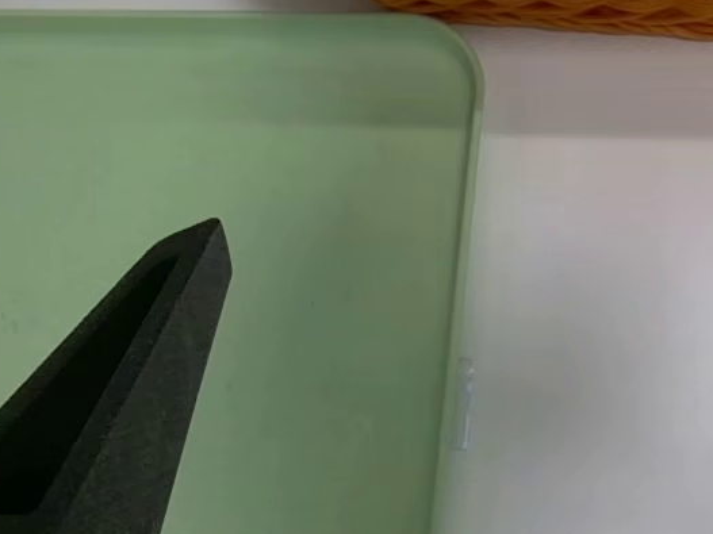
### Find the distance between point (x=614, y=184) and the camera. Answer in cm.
~30.7 cm

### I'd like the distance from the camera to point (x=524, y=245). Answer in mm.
~308 mm

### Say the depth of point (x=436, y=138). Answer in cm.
~32.8 cm

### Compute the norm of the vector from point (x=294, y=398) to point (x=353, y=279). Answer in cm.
~4.7 cm

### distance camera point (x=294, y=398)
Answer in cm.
~30.8 cm

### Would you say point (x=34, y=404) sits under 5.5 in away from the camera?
yes

